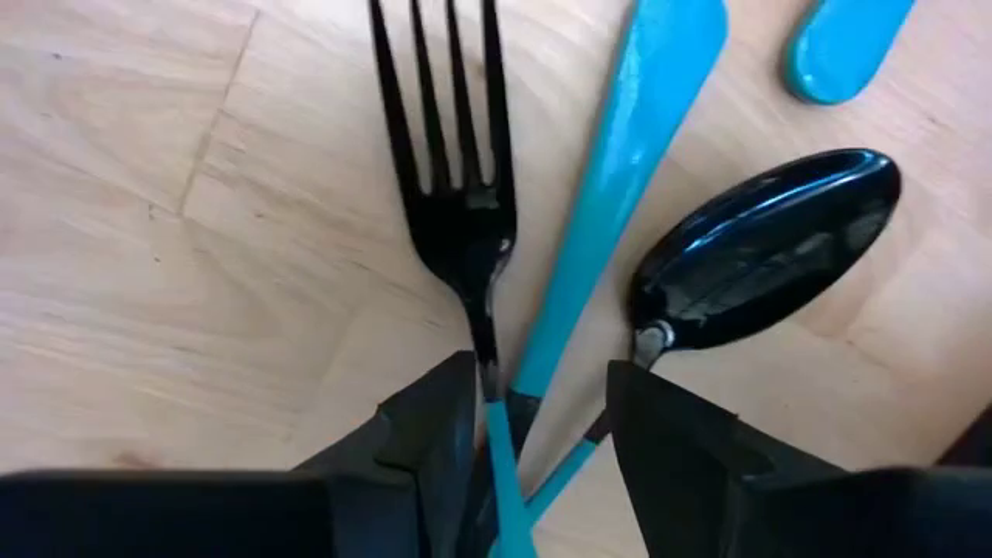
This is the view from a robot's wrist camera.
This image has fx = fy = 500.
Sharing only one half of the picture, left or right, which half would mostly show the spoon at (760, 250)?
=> right
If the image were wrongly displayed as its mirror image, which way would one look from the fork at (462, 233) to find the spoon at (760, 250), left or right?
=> left
